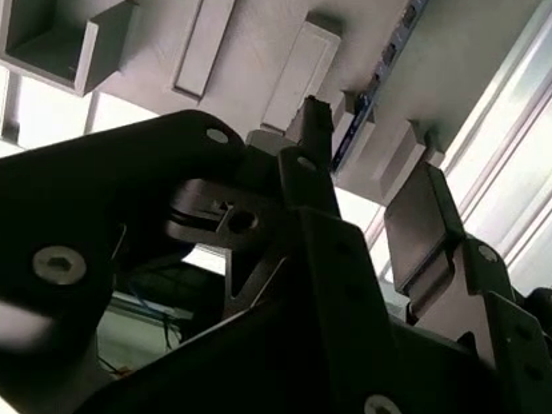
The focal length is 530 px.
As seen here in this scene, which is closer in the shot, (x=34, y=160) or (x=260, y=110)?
(x=34, y=160)

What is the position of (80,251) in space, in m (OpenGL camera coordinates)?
(-0.026, -0.006, -0.073)

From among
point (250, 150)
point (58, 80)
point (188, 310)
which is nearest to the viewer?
point (250, 150)

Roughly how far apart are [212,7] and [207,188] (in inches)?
5.84

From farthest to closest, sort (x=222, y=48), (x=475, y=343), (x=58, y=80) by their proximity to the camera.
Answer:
(x=222, y=48), (x=58, y=80), (x=475, y=343)

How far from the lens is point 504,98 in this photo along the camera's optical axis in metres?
0.244

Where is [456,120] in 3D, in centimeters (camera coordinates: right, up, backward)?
(8.8, 4.2, -24.8)

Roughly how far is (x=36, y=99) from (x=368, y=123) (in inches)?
6.65

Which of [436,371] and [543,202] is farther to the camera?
[543,202]

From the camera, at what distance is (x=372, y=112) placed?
0.236 m

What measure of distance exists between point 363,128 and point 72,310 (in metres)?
0.184

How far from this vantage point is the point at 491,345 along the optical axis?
85 millimetres

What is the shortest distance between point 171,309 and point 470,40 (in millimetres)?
1043

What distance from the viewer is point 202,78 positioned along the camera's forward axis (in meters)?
0.243

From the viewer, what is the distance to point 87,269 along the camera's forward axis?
0.071 metres

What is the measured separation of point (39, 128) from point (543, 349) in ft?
0.882

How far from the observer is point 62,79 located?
0.724 ft

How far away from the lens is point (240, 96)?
253 millimetres

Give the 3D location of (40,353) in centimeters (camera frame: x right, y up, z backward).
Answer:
(-2.9, -1.8, -6.9)

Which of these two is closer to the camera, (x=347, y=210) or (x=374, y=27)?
(x=374, y=27)

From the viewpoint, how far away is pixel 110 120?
27.9 cm

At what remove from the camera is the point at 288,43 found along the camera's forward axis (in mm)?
237

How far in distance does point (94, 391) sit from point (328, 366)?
0.030m
